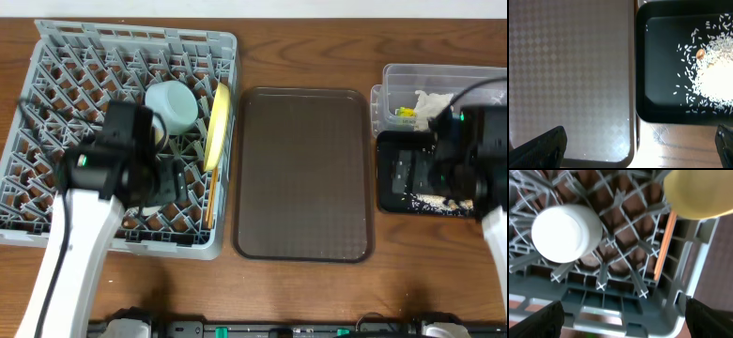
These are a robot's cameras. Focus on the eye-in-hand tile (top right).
Input: Left/right offset of the black tray @ (641,70) with respect to the end effector? (in centimeters)
Output: Right: 0.6 cm
Input: teleop check: sideways distance from claw to the brown tray @ (565,70)? (in centimeters)
Output: Left: 14.6 cm
Input: In the direction the fingers point, how far is the brown tray @ (565,70) ahead of the jaws? (in centimeters)
Output: About 21.1 cm
